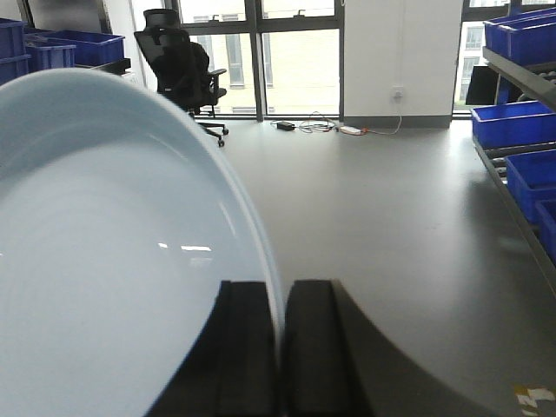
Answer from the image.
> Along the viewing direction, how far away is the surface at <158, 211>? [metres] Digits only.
0.163
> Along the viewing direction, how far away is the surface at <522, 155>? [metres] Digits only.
1.913
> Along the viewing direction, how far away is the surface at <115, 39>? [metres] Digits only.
3.105
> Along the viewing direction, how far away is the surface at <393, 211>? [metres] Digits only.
2.324
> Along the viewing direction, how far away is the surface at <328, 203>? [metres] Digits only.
2.468
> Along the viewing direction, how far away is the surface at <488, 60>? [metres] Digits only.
2.454
